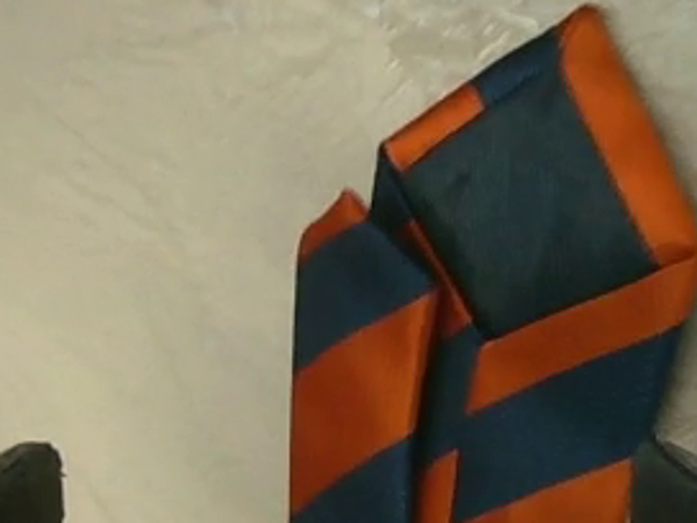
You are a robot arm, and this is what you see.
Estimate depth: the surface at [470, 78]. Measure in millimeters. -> about 194 millimeters
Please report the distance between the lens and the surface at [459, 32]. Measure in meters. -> about 0.195 meters
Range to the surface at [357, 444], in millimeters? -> about 208 millimeters
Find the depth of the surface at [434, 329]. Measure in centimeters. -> about 19.7 centimeters
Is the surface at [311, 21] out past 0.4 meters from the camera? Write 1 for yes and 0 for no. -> 0
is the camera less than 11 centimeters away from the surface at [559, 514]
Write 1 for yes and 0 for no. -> 0
